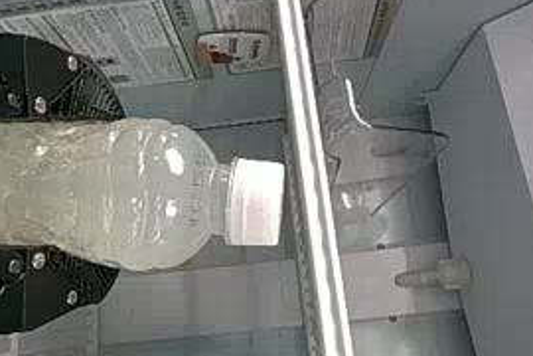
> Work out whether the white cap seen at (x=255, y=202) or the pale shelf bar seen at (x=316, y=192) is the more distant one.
the pale shelf bar
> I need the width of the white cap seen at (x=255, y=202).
I'd estimate 1.8 centimetres.
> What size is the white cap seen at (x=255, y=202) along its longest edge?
It measures roughly 2.8 centimetres.
